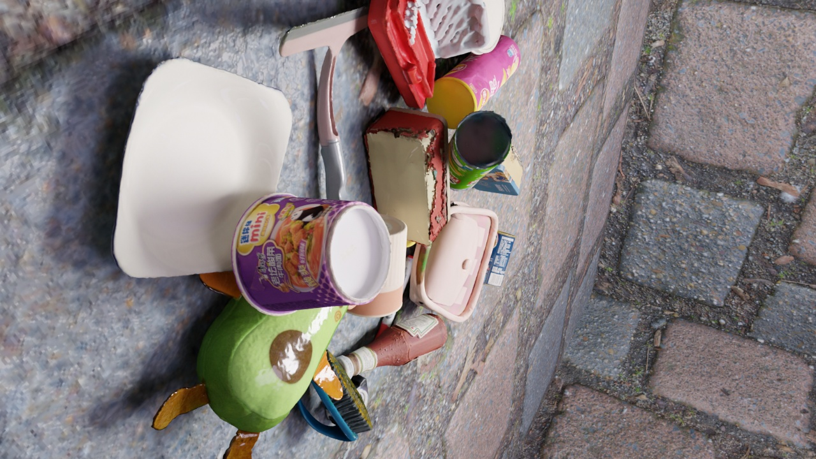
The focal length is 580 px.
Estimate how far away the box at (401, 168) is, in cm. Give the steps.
Opposite edges: (406, 109), (409, 243)
Physical size parallel to the image plane ≈ 16.8 cm
Size in the image = √((409 − 406)² + (243 − 109)²) = 134 px
Depth = focal length × physical size ÷ size in the image = 580 × 16.8 ÷ 134 = 72.7 cm
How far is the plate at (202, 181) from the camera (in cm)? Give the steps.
Opposite edges: (183, 58), (183, 276)
Physical size parallel to the image plane ≈ 17.3 cm
Size in the image = 276 − 58 = 218 px
Depth = focal length × physical size ÷ size in the image = 580 × 17.3 ÷ 218 = 46.0 cm
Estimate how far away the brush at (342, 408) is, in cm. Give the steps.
Opposite edges: (326, 350), (354, 440)
Physical size parallel to the image plane ≈ 11.9 cm
Size in the image = √((354 − 326)² + (440 − 350)²) = 94 px
Depth = focal length × physical size ÷ size in the image = 580 × 11.9 ÷ 94 = 73.4 cm
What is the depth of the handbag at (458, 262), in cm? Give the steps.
Opposite edges: (467, 204), (435, 312)
Physical size parallel to the image plane ≈ 17.4 cm
Size in the image = √((467 − 435)² + (312 − 204)²) = 113 px
Depth = focal length × physical size ÷ size in the image = 580 × 17.4 ÷ 113 = 89.3 cm
